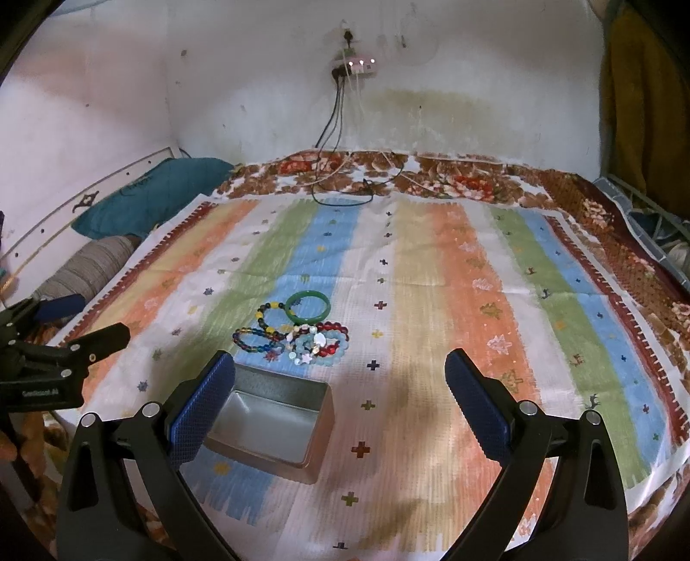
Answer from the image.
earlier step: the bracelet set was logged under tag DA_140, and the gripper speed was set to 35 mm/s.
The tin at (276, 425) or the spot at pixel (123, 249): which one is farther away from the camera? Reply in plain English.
The spot at pixel (123, 249) is more distant.
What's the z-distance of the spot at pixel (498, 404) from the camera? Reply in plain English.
The spot at pixel (498, 404) sits about 7.0 cm away.
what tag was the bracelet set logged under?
the bracelet set was logged under tag DA_140.
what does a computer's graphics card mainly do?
it mainly handles drawing the images that get shown on the screen.
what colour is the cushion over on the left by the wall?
dark teal
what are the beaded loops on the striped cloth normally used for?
they're normally worn around the wrist as jewellery.
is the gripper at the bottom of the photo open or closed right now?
it's open
